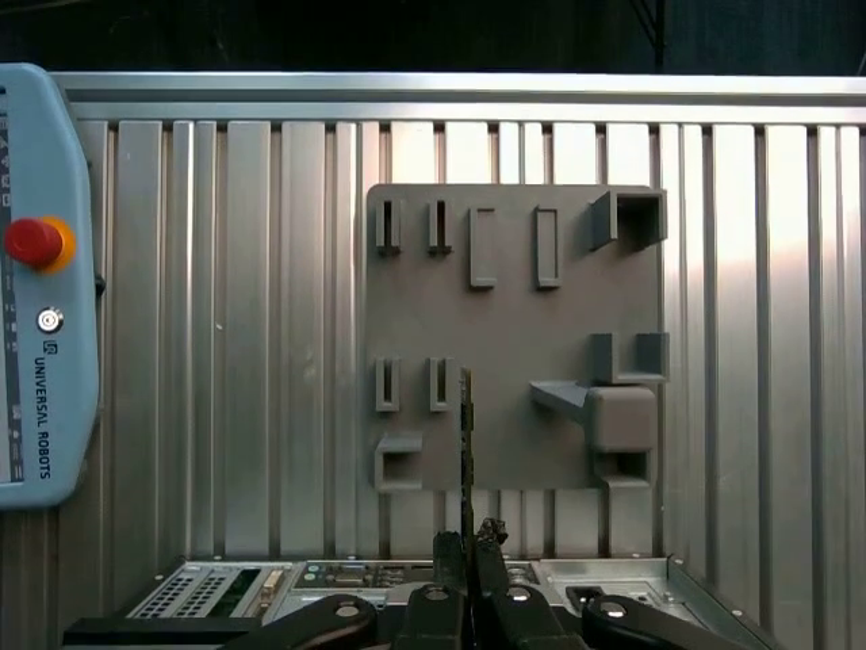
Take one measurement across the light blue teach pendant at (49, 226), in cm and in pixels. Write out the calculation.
Real span ≈ 28.1 cm
Opposite edges: (49, 76), (49, 504)
Apparent span = 504 − 76 = 428 px
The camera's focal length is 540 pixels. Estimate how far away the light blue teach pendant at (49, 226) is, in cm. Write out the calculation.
Depth = focal length × real span / apparent span = 540 × 28.1 / 428 = 35.5 cm
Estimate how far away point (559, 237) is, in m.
0.370
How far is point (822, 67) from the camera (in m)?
1.172
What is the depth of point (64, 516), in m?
0.377
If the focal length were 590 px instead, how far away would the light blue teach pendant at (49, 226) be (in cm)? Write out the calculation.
Depth = focal length × real span / apparent span = 590 × 28.1 / 428 = 38.7 cm
